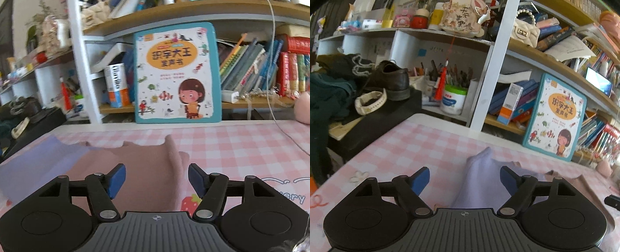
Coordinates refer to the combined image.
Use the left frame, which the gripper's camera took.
**What's the camera's distance to the table at (249, 139)?**
The table at (249, 139) sits about 29.4 cm away.

**Find the depth of the spot at (103, 51).**
About 61.6 cm.

**Depth to the spot at (195, 140), please.**
Its depth is about 33.2 cm.

**depth of the spot at (217, 92)**
Its depth is about 39.3 cm.

**Looking at this photo, what's the depth of the spot at (54, 50)?**
Approximately 49.2 cm.

